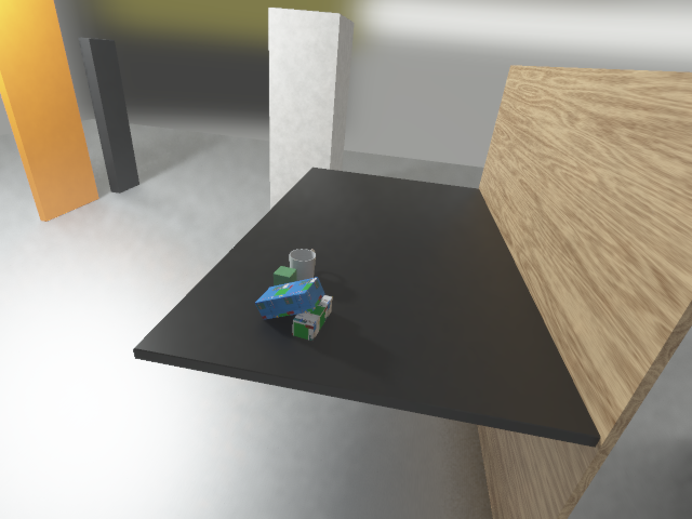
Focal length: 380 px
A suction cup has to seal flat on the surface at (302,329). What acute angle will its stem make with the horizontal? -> 1 deg.
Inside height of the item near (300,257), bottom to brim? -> 6.9 cm.
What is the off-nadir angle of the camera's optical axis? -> 62 deg.
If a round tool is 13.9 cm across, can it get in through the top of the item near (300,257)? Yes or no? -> No.
